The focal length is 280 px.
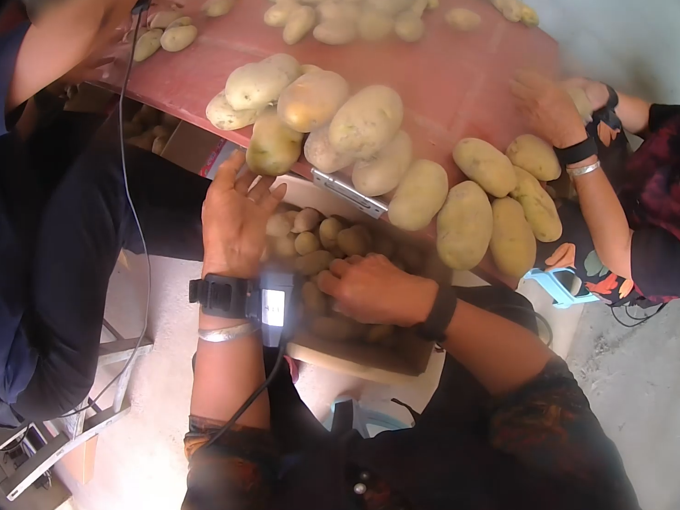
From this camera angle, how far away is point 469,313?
0.26 meters

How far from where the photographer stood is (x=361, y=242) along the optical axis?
0.56 metres

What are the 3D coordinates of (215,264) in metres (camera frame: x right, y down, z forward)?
(-0.108, 0.008, 0.228)

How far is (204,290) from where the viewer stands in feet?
0.74

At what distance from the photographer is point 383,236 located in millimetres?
648

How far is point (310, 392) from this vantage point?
0.69 meters

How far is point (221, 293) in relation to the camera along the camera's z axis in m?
0.22

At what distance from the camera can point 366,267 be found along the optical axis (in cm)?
31.1

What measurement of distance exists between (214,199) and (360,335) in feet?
1.46

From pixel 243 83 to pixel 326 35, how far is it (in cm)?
20.3

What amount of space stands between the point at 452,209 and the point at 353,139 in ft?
0.45

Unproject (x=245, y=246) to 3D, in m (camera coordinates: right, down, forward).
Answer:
(-0.085, -0.008, 0.243)

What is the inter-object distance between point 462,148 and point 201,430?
0.44m

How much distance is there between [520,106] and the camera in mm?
291

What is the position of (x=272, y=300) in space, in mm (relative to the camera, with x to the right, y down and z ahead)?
(-57, 38, 234)

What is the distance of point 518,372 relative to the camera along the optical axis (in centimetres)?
24.3

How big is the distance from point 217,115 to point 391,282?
288 millimetres
